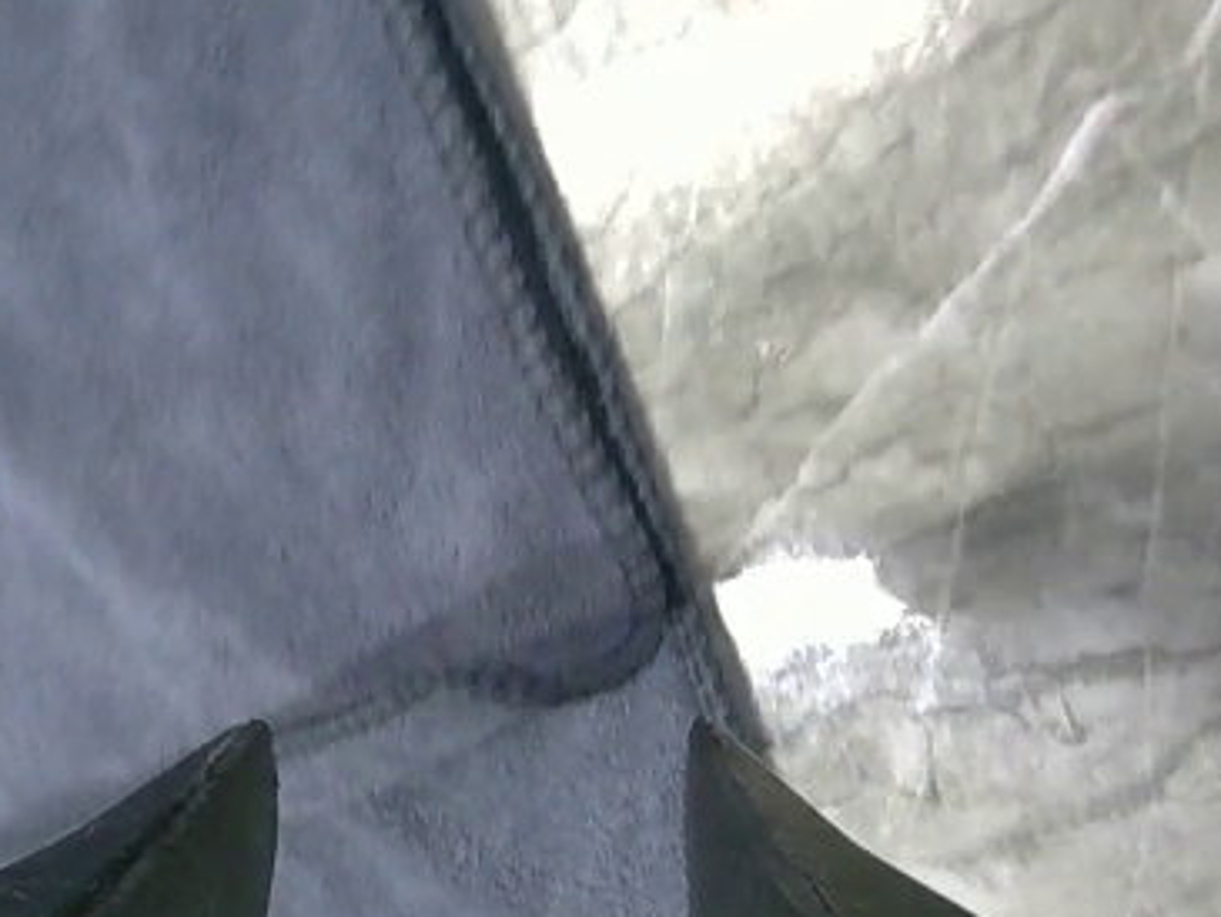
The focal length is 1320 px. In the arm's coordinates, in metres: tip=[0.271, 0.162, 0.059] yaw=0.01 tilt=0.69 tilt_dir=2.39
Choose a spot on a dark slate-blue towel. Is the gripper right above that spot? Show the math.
Dark slate-blue towel: at (8, 249)
Going straight down, the gripper lands at: (655, 619)
Offset right in the image ≈ -0.125 m
Offset up in the image ≈ 0.041 m
Image right, in the arm's axes = (cos(yaw), sin(yaw)) = (cos(0.01), sin(0.01)) = (1.000, 0.010)
Image up, in the arm's axes = (-sin(yaw), cos(yaw)) = (-0.010, 1.000)
Move = offset right · image right + offset up · image up = -0.125 · (1.000, 0.010) + 0.041 · (-0.010, 1.000) = (-0.125, 0.040) m
New position = tip + move = (0.271, 0.162) + (-0.125, 0.040) = (0.146, 0.202) m
Length of the move = √((-0.125)² + 0.040²) = 0.131 m
Lined up (within 0.02 m)? 0.131 ≥ 0.02, so no
